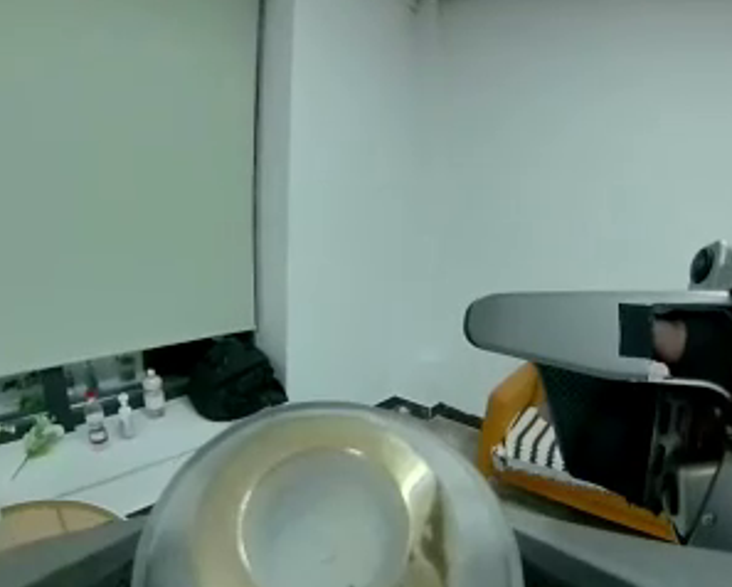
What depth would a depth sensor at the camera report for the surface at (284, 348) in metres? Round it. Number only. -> 1.7
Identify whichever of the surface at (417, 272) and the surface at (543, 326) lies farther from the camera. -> surface at (417, 272)
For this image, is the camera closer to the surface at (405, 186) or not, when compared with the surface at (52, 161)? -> No.
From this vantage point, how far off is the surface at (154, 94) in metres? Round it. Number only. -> 1.3
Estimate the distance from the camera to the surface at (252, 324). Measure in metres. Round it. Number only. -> 1.7
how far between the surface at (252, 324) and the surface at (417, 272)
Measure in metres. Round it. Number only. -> 1.2
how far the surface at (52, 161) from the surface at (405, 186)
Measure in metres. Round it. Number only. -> 1.8
